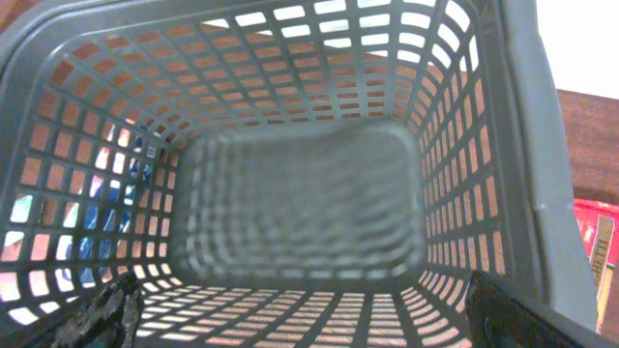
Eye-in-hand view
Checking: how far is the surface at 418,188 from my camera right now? 0.412 m from the camera.
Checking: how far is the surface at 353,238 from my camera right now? 0.415 m from the camera.
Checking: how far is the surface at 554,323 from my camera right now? 0.063 m from the camera.
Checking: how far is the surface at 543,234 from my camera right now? 0.151 m from the camera.
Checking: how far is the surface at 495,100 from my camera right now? 0.195 m from the camera.
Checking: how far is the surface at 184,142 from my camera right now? 0.485 m from the camera.
